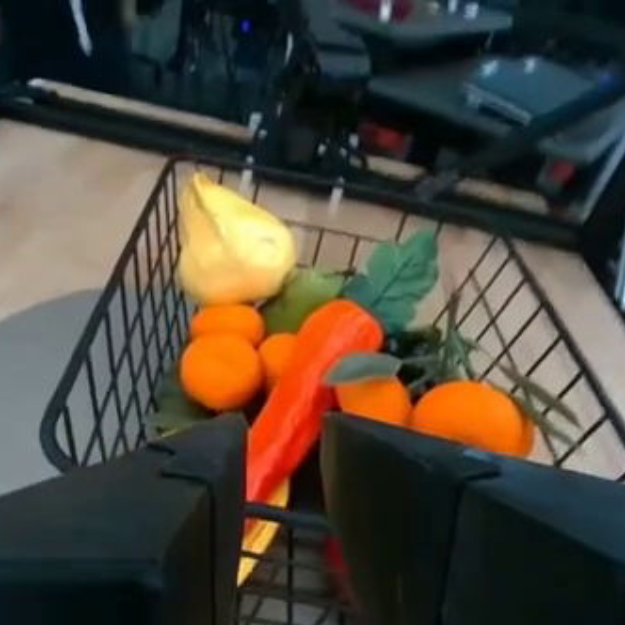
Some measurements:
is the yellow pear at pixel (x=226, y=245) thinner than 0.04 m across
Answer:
no
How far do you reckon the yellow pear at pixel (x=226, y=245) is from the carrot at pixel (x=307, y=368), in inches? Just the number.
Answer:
4.0
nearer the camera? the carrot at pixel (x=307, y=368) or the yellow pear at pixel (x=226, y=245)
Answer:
carrot
